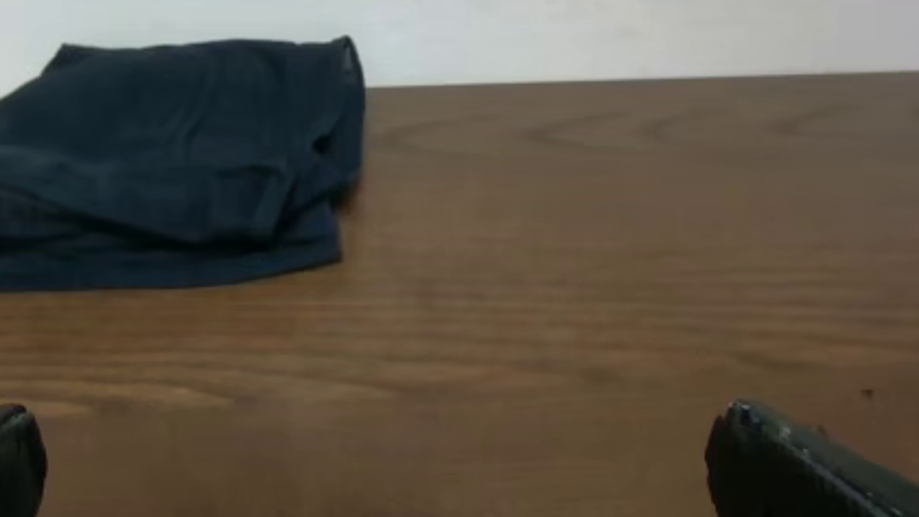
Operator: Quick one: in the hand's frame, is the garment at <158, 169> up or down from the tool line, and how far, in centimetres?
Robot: 9.7 down
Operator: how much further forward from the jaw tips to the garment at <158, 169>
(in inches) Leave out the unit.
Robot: 11.8
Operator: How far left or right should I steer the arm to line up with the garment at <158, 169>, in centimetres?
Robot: 12.7 left
